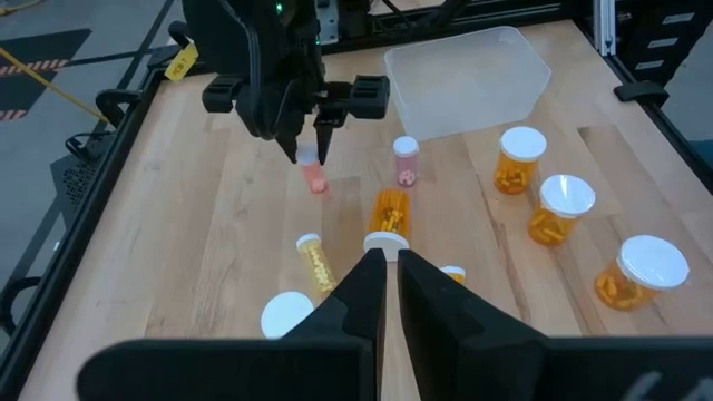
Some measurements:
If grasping right here misses the big white cap at pixel x=652, y=262, was the gripper too far to the left or right in the camera view? Answer: left
If a person described the small pinkish bottle at pixel x=404, y=144 as being to the left of the big white cap at pixel x=652, y=262 here, did they get it right? Answer: yes
A scanner reads this picture one horizontal line at a time, beginning with the bottom line. Which of the small pinkish bottle at pixel x=404, y=144 or the big white cap at pixel x=652, y=262 does it reach first? Answer: the big white cap
Sorting by position in the frame with the lowest in the image listed first, which of the small pinkish bottle at pixel x=404, y=144 or the big white cap at pixel x=652, y=262 comes first? Answer: the big white cap
